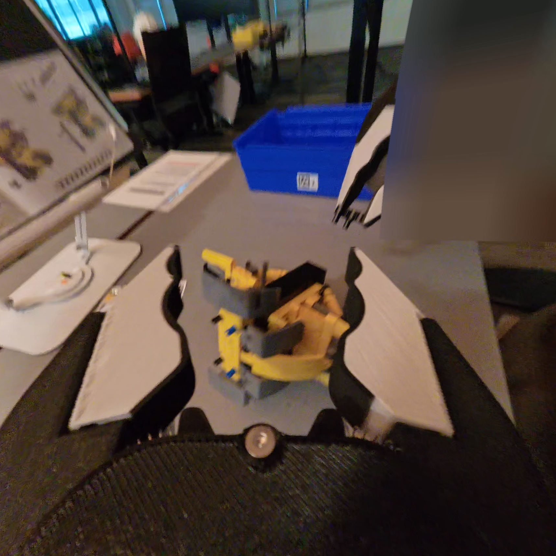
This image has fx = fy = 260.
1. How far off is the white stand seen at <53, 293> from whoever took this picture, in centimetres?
38.7 cm.
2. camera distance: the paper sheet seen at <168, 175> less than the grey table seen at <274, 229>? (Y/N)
N.
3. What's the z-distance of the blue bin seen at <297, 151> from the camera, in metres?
0.455 m.
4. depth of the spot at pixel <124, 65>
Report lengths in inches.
78.2 in.
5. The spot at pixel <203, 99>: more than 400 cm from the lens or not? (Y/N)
N.
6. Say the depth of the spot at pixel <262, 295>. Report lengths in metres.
0.172 m.
